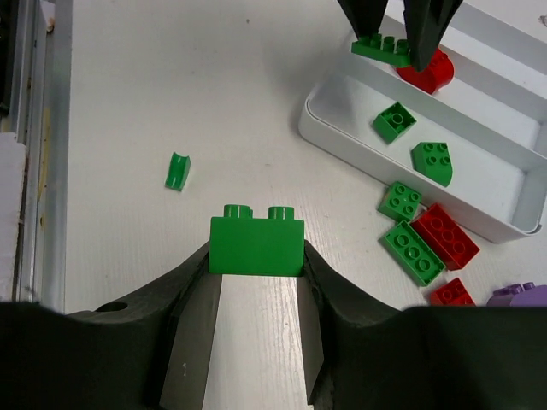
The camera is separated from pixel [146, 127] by 359 mm.
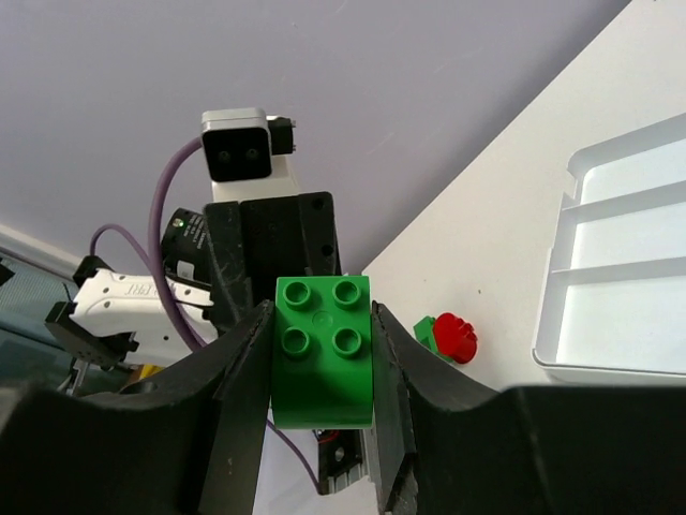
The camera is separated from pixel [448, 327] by 540 mm.
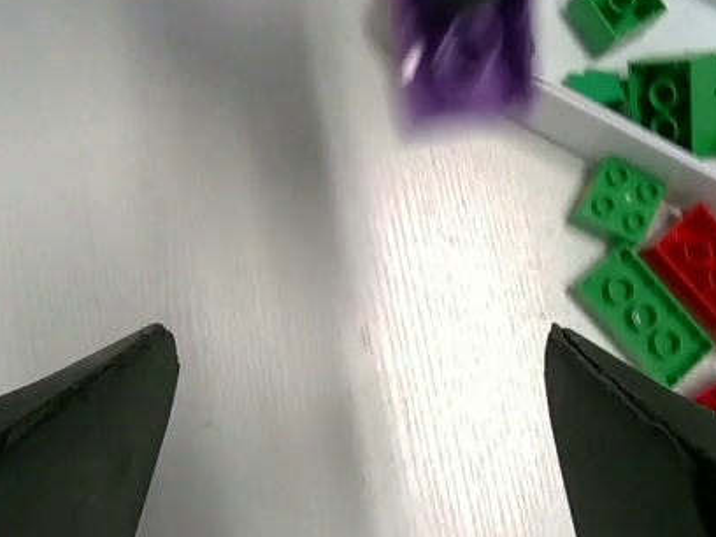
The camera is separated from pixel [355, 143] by 328 mm.
